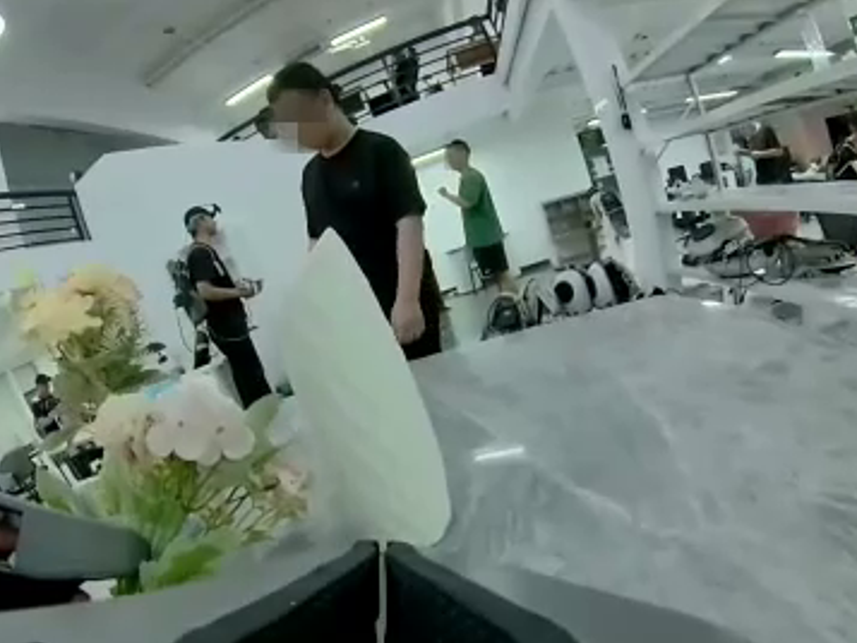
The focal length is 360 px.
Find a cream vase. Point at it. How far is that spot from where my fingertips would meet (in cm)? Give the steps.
Where the fingertips would meet: pixel (361, 539), depth: about 10.7 cm
Cream vase: pixel (356, 382), depth: about 19.5 cm
Forward = object depth - fingertip depth = 19.5 - 10.7 = 8.8 cm
Right of the fingertips: about -0.8 cm
Down from the fingertips: about -4.6 cm
Total distance = sqrt(forward^2 + right^2 + down^2) = sqrt(8.8^2 + (-0.8)^2 + (-4.6)^2) = 10.0 cm
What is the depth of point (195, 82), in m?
5.492
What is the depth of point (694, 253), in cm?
178.4
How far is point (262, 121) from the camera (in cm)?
468.4
